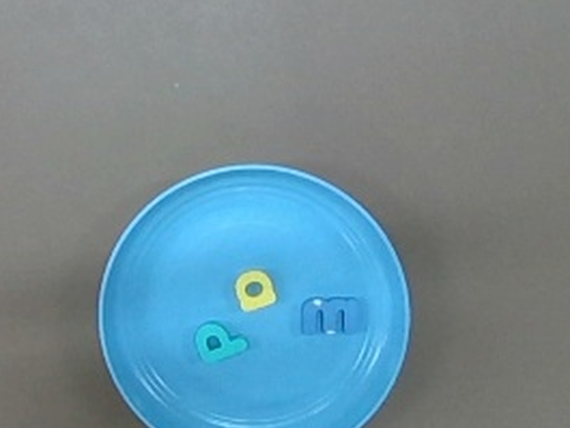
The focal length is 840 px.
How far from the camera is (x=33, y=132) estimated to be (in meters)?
0.533

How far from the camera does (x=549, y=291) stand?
0.584 meters

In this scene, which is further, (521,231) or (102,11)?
(521,231)

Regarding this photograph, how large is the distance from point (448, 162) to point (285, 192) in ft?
0.358

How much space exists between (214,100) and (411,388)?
23.3 cm

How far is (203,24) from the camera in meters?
0.535

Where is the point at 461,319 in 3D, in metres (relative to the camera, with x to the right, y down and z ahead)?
(0.114, 0.068, 0.581)

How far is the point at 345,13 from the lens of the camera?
54.4cm

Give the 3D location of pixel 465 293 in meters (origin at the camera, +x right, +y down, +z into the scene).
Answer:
(0.116, 0.051, 0.579)

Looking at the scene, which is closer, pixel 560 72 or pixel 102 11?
pixel 102 11

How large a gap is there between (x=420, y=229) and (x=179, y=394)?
7.58 inches

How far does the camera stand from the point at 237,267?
1.820ft

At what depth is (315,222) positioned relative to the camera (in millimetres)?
554

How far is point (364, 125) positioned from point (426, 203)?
0.065 m

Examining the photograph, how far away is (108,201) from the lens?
544 millimetres

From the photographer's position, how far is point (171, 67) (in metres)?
0.537

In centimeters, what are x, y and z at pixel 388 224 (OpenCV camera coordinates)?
(6.6, 0.6, 56.7)

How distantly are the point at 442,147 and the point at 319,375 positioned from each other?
16.9 centimetres

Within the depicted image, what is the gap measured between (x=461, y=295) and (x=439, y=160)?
0.091 meters

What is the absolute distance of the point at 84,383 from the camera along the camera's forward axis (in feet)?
1.839
